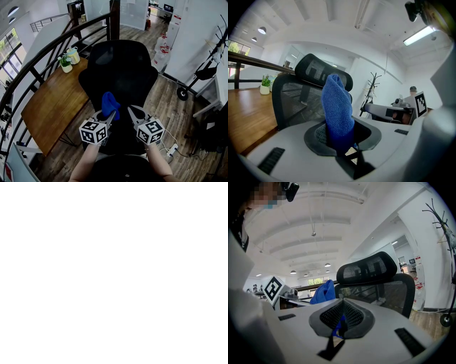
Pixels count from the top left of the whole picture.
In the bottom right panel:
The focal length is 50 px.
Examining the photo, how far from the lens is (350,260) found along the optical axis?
13.273ft

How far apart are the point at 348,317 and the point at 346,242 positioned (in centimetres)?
360.9

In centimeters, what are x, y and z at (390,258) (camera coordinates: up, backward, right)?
(6.5, -18.8, 20.6)

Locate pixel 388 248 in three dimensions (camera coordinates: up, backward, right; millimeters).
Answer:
(1398, -2439, 2632)

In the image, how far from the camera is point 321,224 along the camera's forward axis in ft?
6.647

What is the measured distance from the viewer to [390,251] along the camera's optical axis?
2389 mm

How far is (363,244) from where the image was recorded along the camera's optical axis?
199.8 cm

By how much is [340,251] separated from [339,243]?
27.37 inches

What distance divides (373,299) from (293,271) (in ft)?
17.963

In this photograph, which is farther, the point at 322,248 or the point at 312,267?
the point at 312,267

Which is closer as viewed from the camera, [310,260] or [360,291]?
[360,291]

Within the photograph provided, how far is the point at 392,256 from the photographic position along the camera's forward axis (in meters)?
2.357

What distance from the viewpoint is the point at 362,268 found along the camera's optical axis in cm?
32.9

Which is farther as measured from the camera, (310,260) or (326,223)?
(310,260)

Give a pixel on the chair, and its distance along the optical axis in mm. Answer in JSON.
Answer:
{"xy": [377, 285], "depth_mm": 265}

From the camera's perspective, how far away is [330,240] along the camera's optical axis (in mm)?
3236

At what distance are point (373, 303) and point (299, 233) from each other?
13.024 feet

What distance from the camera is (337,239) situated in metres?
3.383
